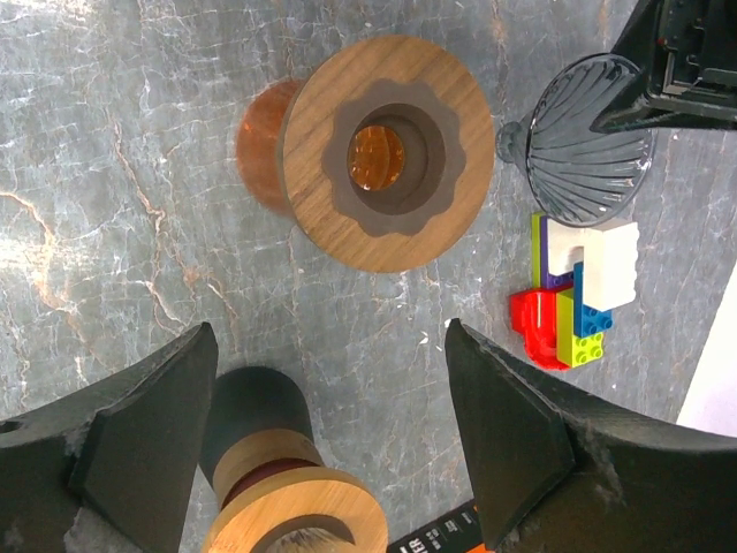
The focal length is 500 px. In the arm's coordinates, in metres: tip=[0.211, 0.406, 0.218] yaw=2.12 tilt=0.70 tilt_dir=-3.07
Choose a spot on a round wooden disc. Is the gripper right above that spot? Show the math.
Round wooden disc: at (408, 60)
Where the gripper would land: (222, 224)
Error right in the picture: about 0.059 m
Error up in the picture: about 0.087 m
Picture right, in the arm's axes = (cos(yaw), sin(yaw)) = (cos(2.12), sin(2.12)) = (-0.522, 0.853)
Picture up, in the arm's axes = (-sin(yaw), cos(yaw)) = (-0.853, -0.522)
Move = error right * picture right + error up * picture up = 0.059 * (-0.522, 0.853) + 0.087 * (-0.853, -0.522) = (-0.105, 0.005) m
New position = tip + move = (0.211, 0.406) + (-0.105, 0.005) = (0.106, 0.411) m
Distance to move = sqrt((-0.105)^2 + 0.005^2) = 0.105 m
Lined up (within 0.02 m)? 0.105 >= 0.02, so no
